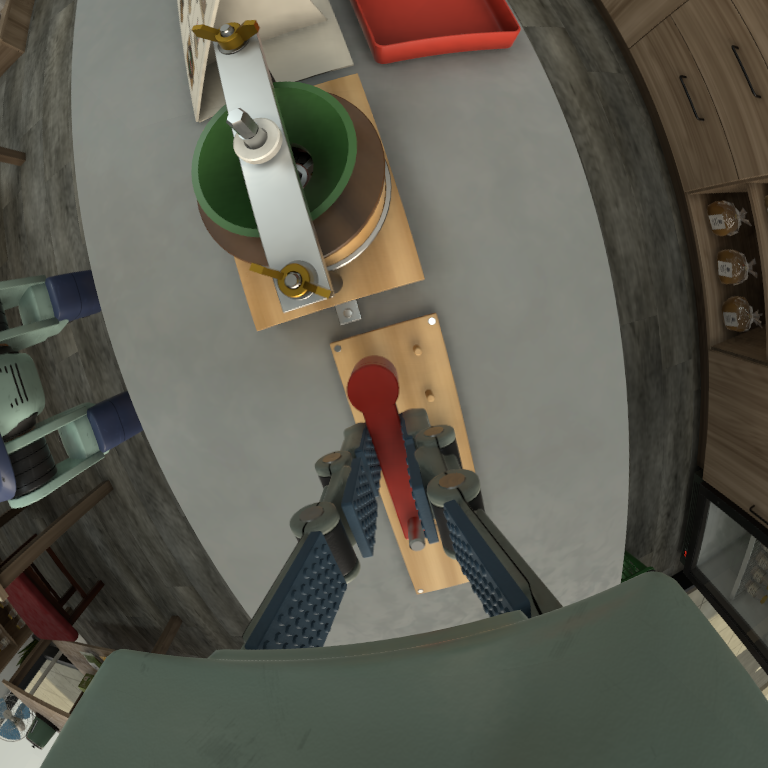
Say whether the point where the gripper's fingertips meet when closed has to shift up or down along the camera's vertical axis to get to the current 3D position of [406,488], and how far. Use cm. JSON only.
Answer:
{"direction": "down", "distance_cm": 2.0}

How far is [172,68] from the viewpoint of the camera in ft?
0.994

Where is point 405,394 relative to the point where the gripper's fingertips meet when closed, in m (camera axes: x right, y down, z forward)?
(0.020, -0.021, 0.234)

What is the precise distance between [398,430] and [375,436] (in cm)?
1.1

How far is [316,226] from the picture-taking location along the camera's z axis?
0.795 feet

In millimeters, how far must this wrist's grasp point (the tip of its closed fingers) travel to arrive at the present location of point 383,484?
276

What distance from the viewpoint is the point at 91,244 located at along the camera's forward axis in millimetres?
361

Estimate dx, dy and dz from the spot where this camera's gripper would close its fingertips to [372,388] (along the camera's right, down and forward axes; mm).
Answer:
(-8, -30, 2)

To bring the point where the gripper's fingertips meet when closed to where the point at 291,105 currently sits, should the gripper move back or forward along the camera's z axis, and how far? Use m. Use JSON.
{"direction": "forward", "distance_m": 0.028}

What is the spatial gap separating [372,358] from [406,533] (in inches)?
3.70

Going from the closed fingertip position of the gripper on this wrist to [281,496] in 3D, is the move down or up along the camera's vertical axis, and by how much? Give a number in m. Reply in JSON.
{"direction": "down", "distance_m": 0.109}

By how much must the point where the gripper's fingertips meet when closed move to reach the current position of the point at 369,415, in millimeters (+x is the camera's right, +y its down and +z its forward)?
(-10, -18, 5)

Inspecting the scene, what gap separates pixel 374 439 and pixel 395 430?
0.011 m

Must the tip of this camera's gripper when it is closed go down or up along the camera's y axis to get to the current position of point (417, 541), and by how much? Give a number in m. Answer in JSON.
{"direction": "down", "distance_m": 0.042}

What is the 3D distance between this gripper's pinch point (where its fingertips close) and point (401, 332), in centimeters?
23.4

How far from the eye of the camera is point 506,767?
0.066 ft

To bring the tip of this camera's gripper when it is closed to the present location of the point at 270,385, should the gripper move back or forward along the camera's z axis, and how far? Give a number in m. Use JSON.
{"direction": "forward", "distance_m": 0.241}

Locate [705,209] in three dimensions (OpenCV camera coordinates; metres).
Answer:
(1.215, -0.660, 0.935)

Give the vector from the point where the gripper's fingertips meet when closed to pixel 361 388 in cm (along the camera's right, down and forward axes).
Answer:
(-1.3, -3.0, 0.2)

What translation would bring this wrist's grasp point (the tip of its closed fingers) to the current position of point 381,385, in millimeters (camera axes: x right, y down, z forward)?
(-4, -32, 1)
